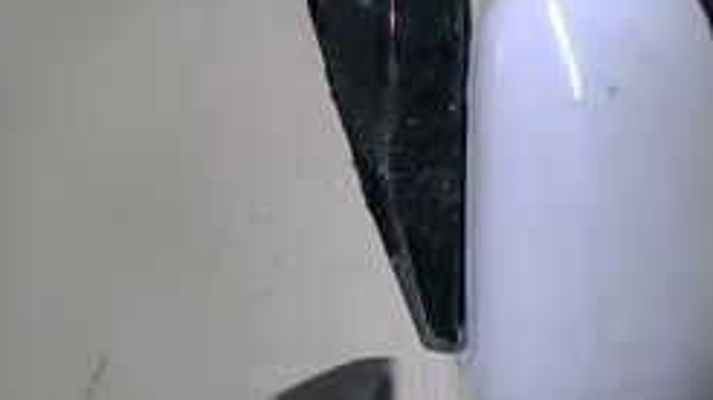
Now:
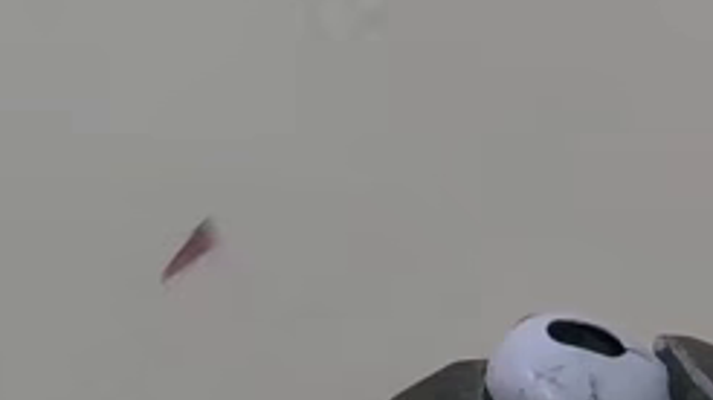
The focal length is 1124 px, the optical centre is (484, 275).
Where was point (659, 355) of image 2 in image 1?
on the gripper
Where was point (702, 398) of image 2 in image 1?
on the gripper
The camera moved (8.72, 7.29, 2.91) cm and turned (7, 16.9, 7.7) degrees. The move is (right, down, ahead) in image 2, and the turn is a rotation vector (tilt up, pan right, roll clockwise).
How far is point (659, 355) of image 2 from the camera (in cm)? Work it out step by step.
Same point in image 1: it moves with the camera, so can't triangulate
Depth by eye ≈ 9.7 cm
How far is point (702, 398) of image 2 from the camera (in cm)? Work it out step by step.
Same point in image 1: it moves with the camera, so can't triangulate
Depth by eye ≈ 8.2 cm
